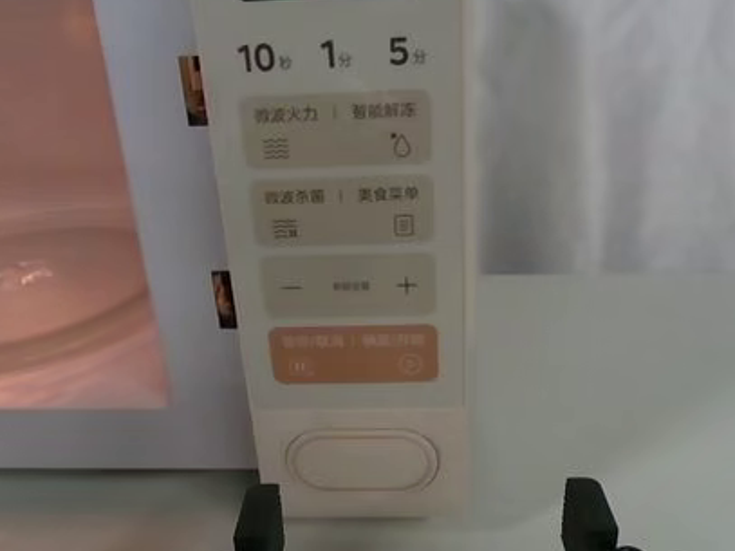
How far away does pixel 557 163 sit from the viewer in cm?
56.8

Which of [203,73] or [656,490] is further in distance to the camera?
[656,490]

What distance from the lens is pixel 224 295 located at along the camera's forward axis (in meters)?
0.258

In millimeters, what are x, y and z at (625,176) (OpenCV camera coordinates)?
(208, -80, 566)

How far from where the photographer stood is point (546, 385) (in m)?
0.382

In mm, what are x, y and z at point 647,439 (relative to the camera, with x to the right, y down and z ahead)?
(134, 79, 337)

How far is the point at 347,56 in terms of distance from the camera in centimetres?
21.0

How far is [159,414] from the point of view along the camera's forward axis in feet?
0.978

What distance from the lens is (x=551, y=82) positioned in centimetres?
54.4

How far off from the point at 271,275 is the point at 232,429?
0.086 meters

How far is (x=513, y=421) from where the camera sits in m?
0.356

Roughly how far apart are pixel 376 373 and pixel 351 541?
0.083 metres

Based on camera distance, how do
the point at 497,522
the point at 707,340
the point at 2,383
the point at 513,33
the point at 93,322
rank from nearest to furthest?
the point at 497,522 → the point at 2,383 → the point at 93,322 → the point at 707,340 → the point at 513,33

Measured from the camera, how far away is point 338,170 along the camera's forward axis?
8.85 inches

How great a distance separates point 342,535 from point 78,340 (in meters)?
0.164

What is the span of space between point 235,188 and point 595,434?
218 millimetres

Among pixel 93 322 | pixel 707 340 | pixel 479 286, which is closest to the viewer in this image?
pixel 93 322

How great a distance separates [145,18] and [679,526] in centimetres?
27.4

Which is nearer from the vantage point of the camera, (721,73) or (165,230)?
(165,230)

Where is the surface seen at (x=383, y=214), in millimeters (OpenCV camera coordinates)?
(5, -20, 229)

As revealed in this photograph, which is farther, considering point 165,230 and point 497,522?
point 497,522

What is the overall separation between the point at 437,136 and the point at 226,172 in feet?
0.223

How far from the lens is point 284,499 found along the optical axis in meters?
0.282
